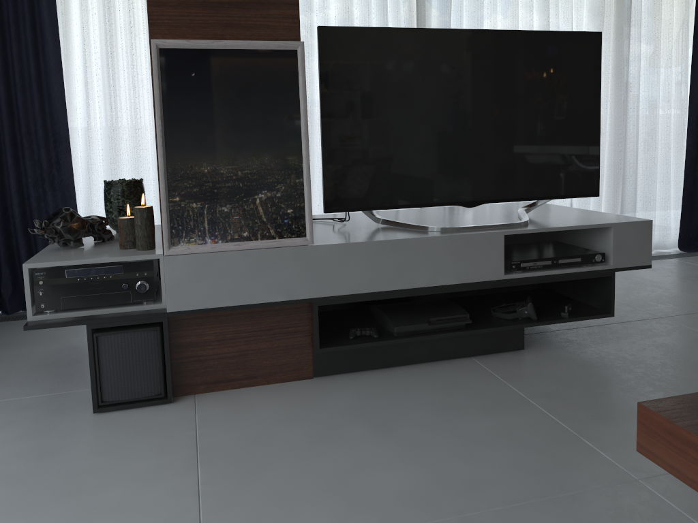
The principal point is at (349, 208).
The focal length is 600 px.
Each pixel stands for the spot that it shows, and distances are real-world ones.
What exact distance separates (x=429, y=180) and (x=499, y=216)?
482mm

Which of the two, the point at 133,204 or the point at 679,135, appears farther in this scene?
the point at 679,135

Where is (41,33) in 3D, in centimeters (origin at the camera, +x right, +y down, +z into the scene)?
(-161, -91, 314)

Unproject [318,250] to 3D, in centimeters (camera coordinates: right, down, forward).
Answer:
(-11, 15, 210)

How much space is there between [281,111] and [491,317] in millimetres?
1193

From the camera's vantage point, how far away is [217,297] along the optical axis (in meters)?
2.03

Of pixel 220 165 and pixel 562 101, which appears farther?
pixel 562 101

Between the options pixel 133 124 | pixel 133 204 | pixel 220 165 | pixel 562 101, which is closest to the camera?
pixel 220 165

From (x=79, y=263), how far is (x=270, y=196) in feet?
2.15

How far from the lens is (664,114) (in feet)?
14.0

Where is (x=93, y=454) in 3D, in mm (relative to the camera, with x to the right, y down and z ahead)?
(-723, 699, 1705)

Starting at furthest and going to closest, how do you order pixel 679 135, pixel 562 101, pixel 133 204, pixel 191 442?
1. pixel 679 135
2. pixel 562 101
3. pixel 133 204
4. pixel 191 442

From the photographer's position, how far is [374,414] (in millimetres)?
1903

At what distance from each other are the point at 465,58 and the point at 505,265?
2.74 feet

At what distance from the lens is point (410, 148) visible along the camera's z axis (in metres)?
2.37

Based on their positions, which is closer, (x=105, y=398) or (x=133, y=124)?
(x=105, y=398)

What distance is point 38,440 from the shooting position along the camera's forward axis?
1.80 meters

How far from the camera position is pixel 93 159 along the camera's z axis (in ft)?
10.9

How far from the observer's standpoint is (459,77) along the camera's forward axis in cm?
240

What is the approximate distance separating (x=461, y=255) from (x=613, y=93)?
256 centimetres

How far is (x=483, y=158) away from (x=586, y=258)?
57 cm

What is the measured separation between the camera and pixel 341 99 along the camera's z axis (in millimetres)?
2283

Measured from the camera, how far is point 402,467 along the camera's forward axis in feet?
5.21
